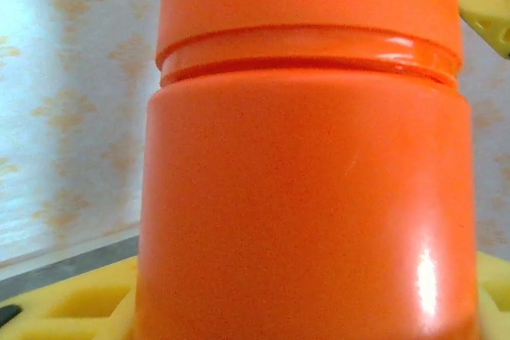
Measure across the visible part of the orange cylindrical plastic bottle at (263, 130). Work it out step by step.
Actual span ≈ 5.2 cm
Opposite edges: (147, 130), (469, 130)
Span in pixels = 469 − 147 = 322 px
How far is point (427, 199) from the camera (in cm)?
5.4
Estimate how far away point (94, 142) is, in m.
0.457
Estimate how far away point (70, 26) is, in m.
0.397
